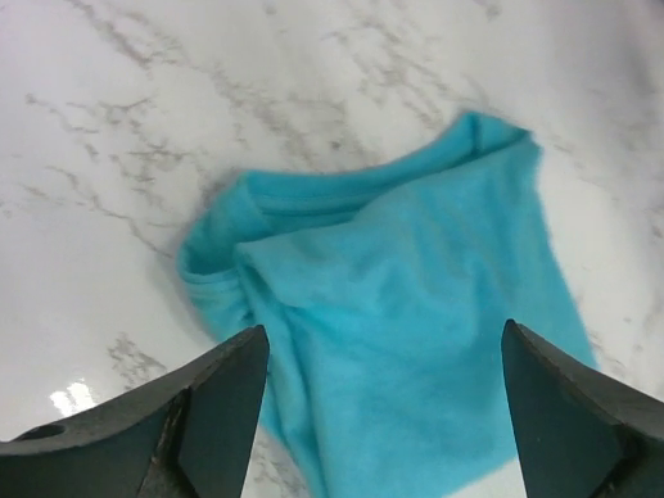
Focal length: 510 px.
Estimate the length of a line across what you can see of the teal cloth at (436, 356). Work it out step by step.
Actual size ~ 20.4 cm
Edge pixels: (338, 174), (496, 467)
Size in the image = sqrt((496 - 338)**2 + (467 - 174)**2) = 333 px
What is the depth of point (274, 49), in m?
0.28
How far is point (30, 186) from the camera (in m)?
0.24
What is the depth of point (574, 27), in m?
0.38
